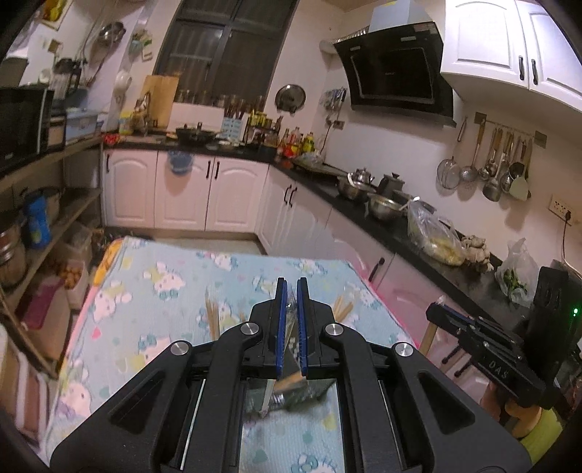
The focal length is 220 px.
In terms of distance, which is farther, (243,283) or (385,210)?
(385,210)

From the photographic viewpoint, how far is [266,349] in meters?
0.069

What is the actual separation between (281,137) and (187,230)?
120.3 centimetres

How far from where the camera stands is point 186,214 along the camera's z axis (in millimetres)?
1540

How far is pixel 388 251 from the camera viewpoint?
69.5 cm

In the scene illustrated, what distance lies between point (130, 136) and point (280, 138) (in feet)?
4.461

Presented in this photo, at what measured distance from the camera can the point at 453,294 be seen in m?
0.455

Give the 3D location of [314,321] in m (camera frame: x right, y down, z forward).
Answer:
(0.009, 0.035, 0.083)

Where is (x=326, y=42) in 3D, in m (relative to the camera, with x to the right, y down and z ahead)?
(0.363, -1.920, 1.647)

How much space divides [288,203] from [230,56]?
64.15 inches

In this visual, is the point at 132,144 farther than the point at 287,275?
Yes

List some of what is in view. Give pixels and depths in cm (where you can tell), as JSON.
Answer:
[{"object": "wrapped chopstick", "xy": [291, 320]}, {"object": "light blue cartoon cloth", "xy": [152, 291], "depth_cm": 42.7}]

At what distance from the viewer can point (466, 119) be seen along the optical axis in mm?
800

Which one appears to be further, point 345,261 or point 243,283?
point 345,261

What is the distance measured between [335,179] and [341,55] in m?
0.983

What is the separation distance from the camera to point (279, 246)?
4.775 feet

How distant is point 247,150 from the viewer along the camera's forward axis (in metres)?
1.673

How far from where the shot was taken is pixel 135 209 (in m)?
1.342
